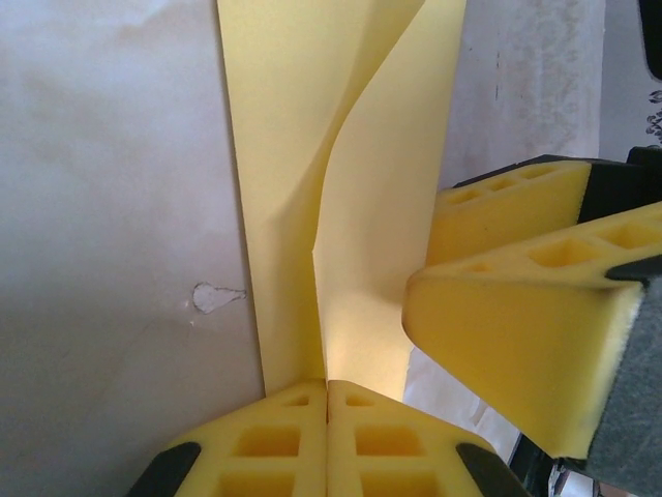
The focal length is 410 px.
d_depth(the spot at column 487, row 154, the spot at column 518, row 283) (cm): 10.9
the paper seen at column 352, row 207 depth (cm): 9.2
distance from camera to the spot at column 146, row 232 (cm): 6.5
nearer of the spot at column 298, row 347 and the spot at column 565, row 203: spot at column 298, row 347
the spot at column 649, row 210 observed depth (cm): 8.1
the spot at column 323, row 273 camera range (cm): 9.0
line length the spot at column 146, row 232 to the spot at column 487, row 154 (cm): 15.6
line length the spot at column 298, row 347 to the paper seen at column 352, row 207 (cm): 3.3
